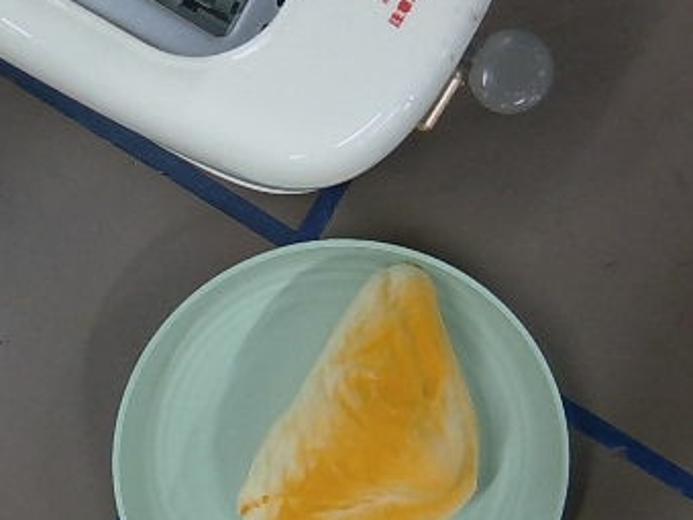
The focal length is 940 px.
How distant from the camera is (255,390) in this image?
422 millimetres

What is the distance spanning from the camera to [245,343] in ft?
1.374

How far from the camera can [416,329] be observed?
1.287ft

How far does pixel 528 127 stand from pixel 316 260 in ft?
0.363

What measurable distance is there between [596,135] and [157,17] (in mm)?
235

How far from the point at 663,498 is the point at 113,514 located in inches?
10.04

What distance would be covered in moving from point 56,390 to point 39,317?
3.4cm

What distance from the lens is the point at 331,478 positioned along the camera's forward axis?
38.8 cm

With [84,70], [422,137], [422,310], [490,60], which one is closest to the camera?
[84,70]

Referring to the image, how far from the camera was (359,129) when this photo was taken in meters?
0.267

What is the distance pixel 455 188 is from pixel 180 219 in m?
0.123

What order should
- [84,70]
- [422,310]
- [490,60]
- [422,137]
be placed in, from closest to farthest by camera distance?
[84,70] < [490,60] < [422,310] < [422,137]

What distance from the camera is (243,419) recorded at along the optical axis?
0.423 metres

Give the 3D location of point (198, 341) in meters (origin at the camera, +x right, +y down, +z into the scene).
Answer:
(-0.066, 0.036, 0.414)

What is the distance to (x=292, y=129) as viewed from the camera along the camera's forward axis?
0.264m

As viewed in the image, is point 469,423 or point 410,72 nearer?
point 410,72

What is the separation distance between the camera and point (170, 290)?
0.419m

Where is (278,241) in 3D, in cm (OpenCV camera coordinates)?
(-3.1, -0.8, 42.1)

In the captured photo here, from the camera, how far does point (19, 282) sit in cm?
41.3

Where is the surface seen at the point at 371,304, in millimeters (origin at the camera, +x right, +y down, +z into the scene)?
(10, 19, 396)

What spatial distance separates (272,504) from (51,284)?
0.454 ft

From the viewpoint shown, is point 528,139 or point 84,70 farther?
point 528,139
